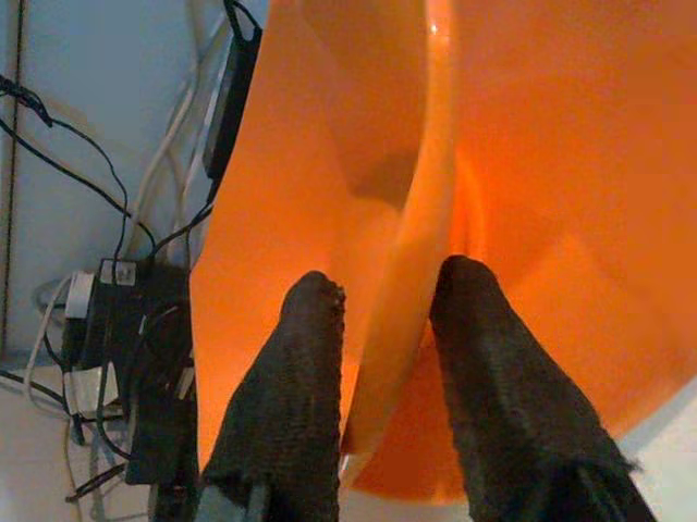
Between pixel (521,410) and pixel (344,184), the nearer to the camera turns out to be pixel (521,410).
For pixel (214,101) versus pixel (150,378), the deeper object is pixel (214,101).
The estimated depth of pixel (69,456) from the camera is 48.2 cm.
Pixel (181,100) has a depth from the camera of 43.5 cm.
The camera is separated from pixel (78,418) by 45.2 cm.
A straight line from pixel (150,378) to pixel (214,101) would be 27.3 cm long.
